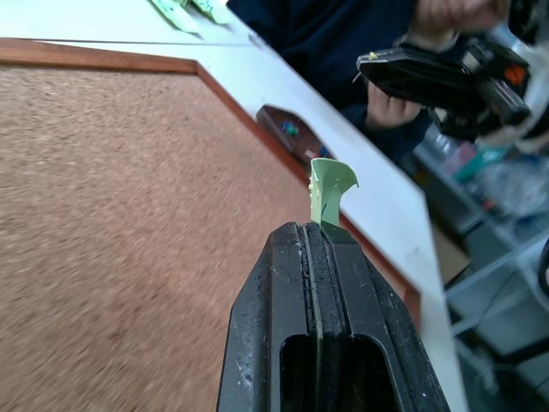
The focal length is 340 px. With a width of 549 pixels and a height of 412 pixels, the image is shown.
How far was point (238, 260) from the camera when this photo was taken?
0.19m

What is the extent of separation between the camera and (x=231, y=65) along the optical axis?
417 mm

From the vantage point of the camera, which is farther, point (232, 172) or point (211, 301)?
point (232, 172)

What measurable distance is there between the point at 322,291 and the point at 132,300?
0.09 m

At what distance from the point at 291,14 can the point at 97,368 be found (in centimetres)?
66.4

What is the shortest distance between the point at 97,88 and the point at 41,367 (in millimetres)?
161

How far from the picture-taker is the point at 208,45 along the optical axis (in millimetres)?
416

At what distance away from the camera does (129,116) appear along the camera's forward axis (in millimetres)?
204

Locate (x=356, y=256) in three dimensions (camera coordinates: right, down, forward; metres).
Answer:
(0.018, 0.010, 0.074)

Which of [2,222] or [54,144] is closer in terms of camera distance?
[2,222]

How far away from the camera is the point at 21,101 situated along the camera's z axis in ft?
0.51

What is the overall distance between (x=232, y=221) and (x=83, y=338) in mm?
109

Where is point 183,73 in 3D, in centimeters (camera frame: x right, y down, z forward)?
(-8.1, -12.1, 29.8)

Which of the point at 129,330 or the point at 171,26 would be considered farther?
the point at 171,26

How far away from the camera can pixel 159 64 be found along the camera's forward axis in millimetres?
268

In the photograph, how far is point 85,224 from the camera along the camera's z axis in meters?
0.14

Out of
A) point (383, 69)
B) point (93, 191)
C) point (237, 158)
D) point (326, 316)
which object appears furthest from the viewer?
point (237, 158)

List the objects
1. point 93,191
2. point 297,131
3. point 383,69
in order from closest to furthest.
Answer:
point 93,191, point 383,69, point 297,131

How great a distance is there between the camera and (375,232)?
0.38m

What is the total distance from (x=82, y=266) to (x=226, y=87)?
0.878 ft

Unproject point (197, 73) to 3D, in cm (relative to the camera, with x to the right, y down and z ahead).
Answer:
(-7.2, -12.8, 31.5)

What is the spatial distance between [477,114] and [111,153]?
0.745ft

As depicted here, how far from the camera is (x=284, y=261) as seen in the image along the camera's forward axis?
72mm
